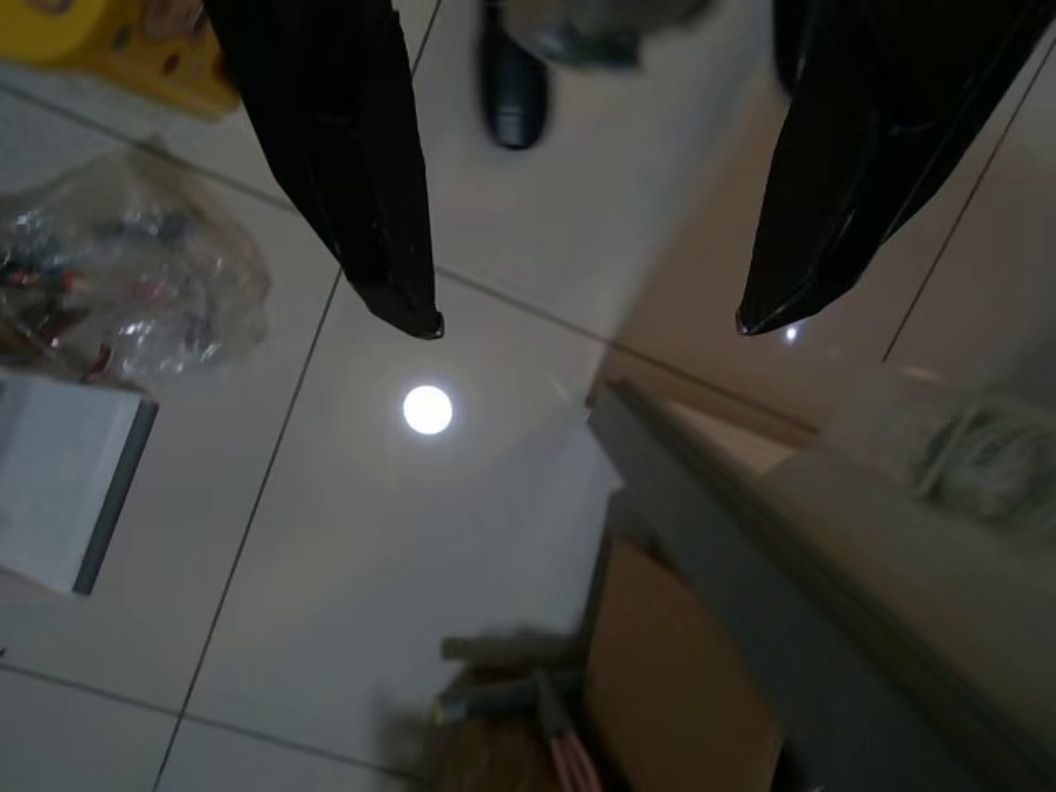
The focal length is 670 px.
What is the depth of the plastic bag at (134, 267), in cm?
63.0
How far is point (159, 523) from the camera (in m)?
0.700
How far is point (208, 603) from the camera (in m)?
0.705
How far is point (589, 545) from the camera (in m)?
0.752
